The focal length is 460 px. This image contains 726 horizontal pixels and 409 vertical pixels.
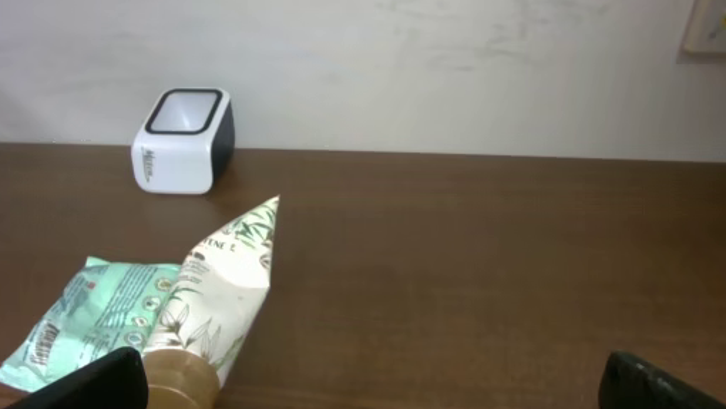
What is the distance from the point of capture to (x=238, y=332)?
30.3 centimetres

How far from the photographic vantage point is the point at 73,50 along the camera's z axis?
599 mm

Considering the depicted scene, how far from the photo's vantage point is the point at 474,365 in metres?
0.311

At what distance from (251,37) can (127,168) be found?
0.745 ft

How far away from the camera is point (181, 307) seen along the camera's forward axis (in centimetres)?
29.4

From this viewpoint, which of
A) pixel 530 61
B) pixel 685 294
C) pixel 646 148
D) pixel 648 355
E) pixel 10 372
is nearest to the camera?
pixel 10 372

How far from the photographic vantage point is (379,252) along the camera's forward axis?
0.428 metres

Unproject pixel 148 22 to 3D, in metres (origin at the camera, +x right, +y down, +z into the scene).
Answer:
(-0.266, -0.226, 0.575)

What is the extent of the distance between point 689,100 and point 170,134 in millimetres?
629

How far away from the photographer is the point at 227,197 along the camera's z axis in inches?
20.50

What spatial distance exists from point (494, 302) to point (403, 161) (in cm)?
27.7

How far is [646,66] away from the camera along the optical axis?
555mm

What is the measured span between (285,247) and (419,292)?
5.35 inches

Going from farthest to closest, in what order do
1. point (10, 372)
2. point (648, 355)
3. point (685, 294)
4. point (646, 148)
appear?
1. point (646, 148)
2. point (685, 294)
3. point (648, 355)
4. point (10, 372)

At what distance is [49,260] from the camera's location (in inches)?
16.47

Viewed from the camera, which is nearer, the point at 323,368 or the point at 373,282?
the point at 323,368

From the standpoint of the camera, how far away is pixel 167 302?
303 millimetres

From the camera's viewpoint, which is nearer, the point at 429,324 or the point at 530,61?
the point at 429,324

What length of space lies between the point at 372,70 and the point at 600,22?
0.275 m

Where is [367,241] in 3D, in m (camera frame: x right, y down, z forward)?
(0.005, 0.035, 0.442)

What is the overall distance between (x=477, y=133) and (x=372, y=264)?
0.288m

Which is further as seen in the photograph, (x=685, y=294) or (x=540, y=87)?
(x=540, y=87)

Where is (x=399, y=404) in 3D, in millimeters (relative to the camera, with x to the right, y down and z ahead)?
(23, 124, 286)
